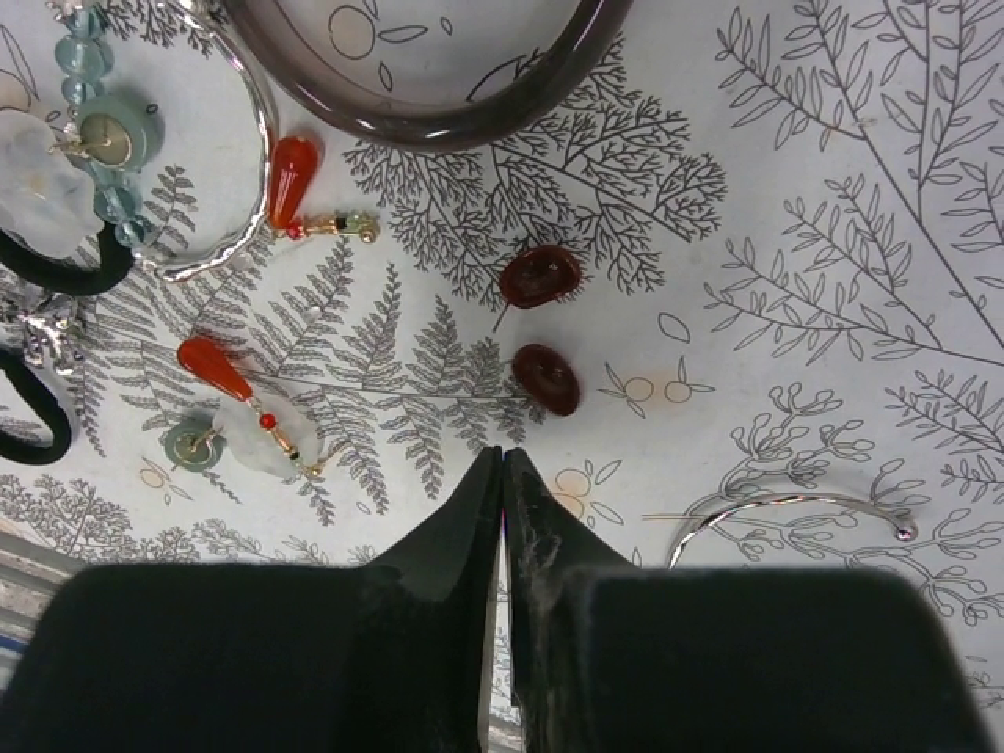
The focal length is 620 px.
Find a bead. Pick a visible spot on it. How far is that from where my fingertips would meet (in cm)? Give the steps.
Where the fingertips would meet: pixel (504, 460), depth ≈ 14.9 cm
Bead: pixel (294, 157), depth ≈ 12.3 cm
Forward = object depth - fingertip depth = 12.3 - 14.9 = -2.6 cm
Right of the fingertips ≈ -4.2 cm
Down from the fingertips ≈ -6.4 cm
Distance = √(forward² + right² + down²) = √((-2.6)² + (-4.2)² + (-6.4)²) = 8.1 cm
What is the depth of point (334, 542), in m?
0.190
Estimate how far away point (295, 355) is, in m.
0.155
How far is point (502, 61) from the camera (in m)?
0.113
